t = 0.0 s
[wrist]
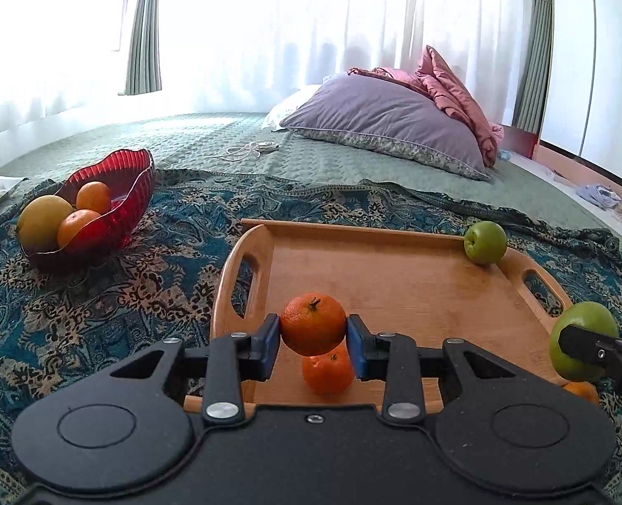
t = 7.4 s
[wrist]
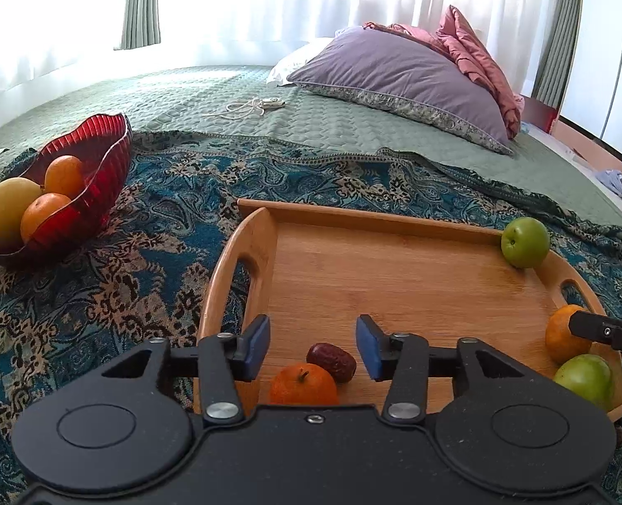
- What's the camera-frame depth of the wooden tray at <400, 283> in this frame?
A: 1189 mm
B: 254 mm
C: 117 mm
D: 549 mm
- B
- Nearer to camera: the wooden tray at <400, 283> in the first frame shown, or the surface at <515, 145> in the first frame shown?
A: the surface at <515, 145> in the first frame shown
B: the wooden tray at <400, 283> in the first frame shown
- B
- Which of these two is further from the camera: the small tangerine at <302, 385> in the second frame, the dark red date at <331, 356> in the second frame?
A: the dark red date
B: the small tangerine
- A
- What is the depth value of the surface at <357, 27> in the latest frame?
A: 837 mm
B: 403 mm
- A
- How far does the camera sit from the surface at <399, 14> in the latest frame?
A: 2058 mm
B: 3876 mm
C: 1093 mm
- C
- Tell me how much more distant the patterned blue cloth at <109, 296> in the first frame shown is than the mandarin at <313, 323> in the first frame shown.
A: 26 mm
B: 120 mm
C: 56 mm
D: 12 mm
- B
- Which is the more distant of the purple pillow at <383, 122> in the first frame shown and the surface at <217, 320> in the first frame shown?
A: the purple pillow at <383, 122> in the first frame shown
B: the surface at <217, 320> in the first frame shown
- A
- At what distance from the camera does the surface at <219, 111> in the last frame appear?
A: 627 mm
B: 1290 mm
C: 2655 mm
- A
